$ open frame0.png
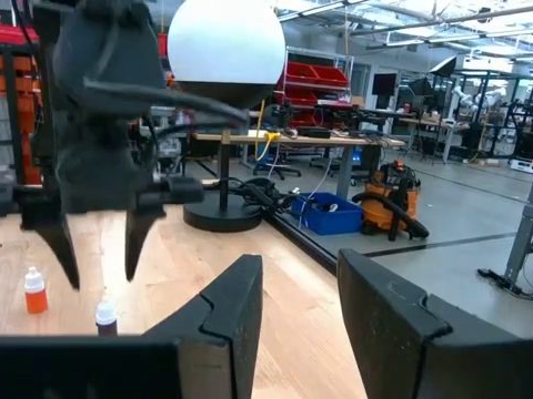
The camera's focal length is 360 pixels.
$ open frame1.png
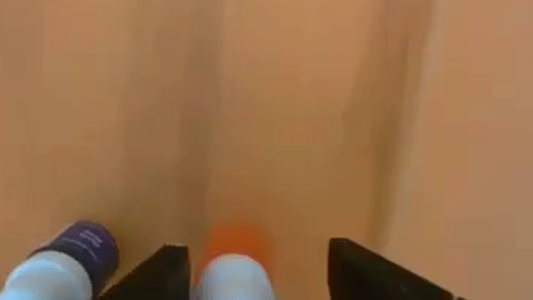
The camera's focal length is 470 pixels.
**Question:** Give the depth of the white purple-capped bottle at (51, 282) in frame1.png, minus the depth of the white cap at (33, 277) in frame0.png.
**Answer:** -28.5 cm.

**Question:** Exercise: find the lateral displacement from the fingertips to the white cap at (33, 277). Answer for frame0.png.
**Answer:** 25.9 cm left.

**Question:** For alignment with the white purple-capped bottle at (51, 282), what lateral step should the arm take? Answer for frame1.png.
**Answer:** 4.3 cm left.

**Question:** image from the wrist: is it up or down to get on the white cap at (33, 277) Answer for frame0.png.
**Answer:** Down.

